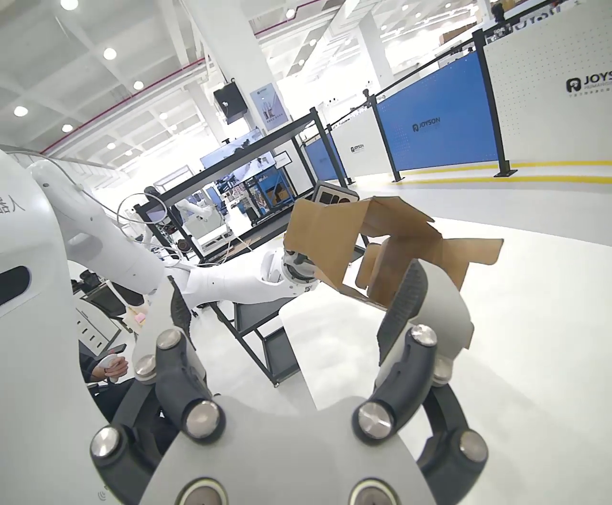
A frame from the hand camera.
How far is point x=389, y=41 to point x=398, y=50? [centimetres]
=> Straight line: 25.5 centimetres.
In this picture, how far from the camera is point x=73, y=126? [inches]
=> Maybe 156.1 inches.
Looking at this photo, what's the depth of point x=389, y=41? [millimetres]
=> About 4534 millimetres from the camera.
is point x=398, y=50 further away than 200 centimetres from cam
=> yes
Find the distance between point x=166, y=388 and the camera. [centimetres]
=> It's about 6.7 centimetres away.
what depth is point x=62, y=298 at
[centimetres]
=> 21.6 centimetres, roughly.
